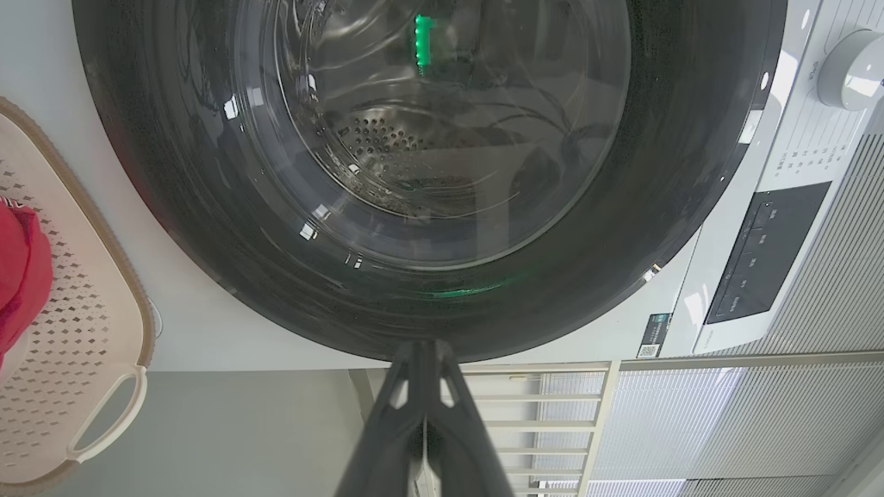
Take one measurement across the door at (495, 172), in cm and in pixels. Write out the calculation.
True size ≈ 45.6 cm
Edges: (126, 172), (733, 172)
Apparent size = 733 - 126 = 607 px
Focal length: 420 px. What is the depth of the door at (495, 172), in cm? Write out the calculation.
Distance = focal length · true size / apparent size = 420 · 45.6 / 607 = 31.6 cm
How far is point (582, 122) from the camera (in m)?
0.339
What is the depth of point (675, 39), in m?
0.261
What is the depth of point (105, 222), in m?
0.389
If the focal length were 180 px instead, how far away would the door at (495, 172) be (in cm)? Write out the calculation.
Distance = focal length · true size / apparent size = 180 · 45.6 / 607 = 13.5 cm
